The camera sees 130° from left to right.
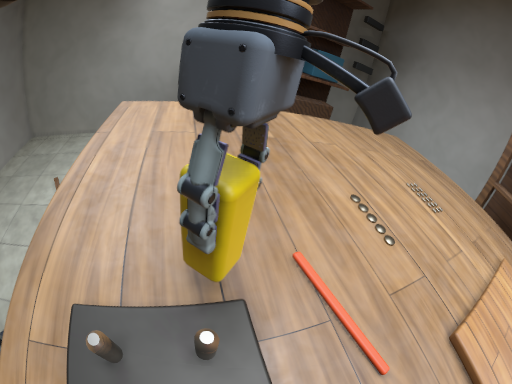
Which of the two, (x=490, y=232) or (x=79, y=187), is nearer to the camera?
(x=79, y=187)

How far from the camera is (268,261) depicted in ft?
1.052

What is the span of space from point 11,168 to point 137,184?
2.556 m

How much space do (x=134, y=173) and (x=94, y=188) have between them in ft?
0.301

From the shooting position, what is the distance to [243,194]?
16.8 centimetres

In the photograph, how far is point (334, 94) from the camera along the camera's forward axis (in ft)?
9.321

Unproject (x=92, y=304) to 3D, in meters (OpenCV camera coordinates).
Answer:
(-0.198, 0.136, 0.198)

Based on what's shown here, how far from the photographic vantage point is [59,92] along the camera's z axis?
68.54 inches

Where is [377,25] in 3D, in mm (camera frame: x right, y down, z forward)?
(1632, -2236, 2122)

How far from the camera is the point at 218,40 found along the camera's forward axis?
0.089 m

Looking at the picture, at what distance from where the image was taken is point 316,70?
2004 millimetres

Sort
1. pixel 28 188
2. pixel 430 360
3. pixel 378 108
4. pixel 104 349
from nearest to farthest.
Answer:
1. pixel 378 108
2. pixel 104 349
3. pixel 430 360
4. pixel 28 188

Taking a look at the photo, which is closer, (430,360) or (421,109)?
(430,360)

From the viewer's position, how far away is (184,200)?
177 mm

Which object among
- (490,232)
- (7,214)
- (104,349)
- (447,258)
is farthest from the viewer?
(7,214)

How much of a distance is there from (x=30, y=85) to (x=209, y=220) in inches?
128.88

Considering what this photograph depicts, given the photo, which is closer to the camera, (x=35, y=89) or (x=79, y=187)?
(x=79, y=187)

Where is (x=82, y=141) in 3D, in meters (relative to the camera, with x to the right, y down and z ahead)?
(-2.005, -0.584, 2.013)

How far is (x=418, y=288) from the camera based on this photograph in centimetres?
31.6

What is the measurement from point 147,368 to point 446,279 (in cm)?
55.6

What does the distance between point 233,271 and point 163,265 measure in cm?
9.6

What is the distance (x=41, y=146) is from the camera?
176.2 cm

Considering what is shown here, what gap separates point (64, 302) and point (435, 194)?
42.74 inches
